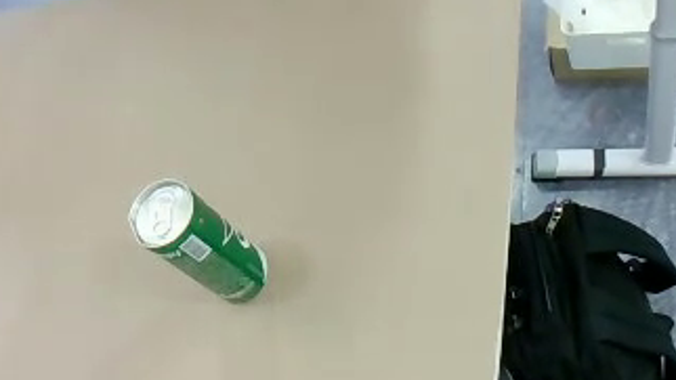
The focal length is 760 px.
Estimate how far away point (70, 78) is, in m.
0.82
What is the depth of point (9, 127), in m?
0.82
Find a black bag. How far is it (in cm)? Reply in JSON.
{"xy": [590, 351], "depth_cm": 104.9}
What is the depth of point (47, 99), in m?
0.81
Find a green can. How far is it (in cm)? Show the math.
Pixel: (175, 225)
Edges: (179, 268), (222, 216)
Span in the image = sqrt((222 - 179)**2 + (268 - 216)**2) = 67 px
Actual span ~ 5.0 cm
Distance from the camera = focal length * actual span / span in the image = 760 * 5.0 / 67 = 56.7 cm
